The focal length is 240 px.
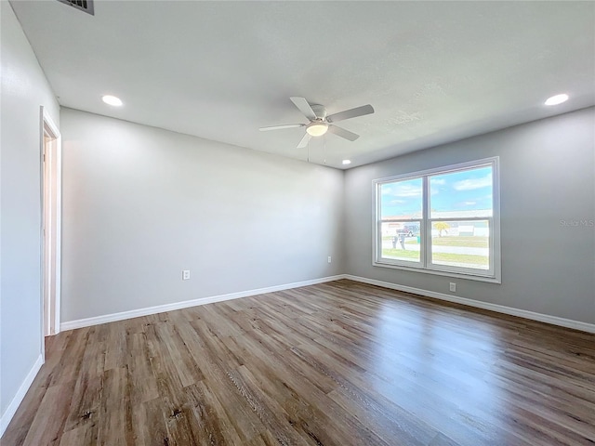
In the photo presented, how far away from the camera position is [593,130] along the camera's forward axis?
2697 mm

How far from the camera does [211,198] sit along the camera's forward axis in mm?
3785

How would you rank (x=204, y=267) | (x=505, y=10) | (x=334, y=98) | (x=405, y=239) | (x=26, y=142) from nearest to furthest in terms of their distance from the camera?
(x=505, y=10)
(x=26, y=142)
(x=334, y=98)
(x=204, y=267)
(x=405, y=239)

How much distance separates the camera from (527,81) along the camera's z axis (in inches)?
87.7

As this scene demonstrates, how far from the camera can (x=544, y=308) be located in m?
2.99

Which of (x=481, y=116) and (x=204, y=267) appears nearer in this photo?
(x=481, y=116)

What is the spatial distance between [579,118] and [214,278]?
16.9 feet

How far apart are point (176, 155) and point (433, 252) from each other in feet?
14.4

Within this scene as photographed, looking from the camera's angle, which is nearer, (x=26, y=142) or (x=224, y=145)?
(x=26, y=142)

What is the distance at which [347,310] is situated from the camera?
135 inches

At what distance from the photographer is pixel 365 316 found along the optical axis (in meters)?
3.22

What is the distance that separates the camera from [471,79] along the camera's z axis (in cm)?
220

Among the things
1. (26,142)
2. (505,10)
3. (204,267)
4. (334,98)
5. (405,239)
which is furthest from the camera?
(405,239)

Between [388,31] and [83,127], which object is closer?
[388,31]

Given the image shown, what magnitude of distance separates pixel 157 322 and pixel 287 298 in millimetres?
1873

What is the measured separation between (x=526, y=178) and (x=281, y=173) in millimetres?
3628

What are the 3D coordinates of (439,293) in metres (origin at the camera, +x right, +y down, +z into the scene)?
(2.35, 1.16, 3.98)

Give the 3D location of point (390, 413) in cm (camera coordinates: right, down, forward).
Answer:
(60, 122, 154)

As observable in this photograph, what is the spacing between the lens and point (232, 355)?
88.6 inches

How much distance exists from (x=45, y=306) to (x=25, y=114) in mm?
2015

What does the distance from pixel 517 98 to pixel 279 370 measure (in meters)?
3.58

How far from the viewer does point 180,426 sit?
4.71 ft

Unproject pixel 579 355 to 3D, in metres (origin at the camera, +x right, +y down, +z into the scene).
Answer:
(2.60, 1.22, 2.21)
